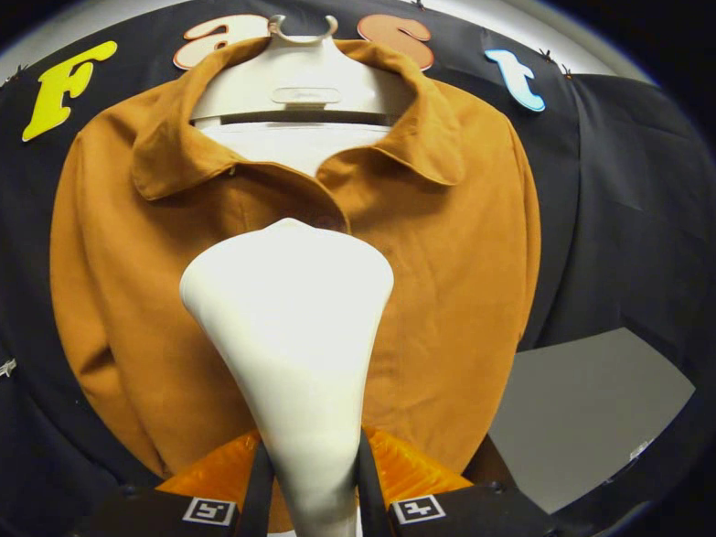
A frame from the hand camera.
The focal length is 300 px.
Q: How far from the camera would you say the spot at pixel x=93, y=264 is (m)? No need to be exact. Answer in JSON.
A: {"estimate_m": 0.15}
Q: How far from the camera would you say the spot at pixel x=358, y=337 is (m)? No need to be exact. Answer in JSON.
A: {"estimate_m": 0.12}
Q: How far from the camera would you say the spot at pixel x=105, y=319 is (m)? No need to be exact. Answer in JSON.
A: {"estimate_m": 0.16}
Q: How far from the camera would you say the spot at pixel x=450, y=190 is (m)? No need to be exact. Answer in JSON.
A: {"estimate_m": 0.21}
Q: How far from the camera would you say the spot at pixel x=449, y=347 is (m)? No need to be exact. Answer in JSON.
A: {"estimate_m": 0.23}
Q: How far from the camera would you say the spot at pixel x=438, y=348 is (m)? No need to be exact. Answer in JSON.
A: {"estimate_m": 0.23}
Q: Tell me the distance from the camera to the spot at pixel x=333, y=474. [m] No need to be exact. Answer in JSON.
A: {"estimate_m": 0.10}
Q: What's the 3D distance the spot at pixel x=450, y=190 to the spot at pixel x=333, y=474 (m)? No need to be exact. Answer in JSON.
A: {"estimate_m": 0.21}
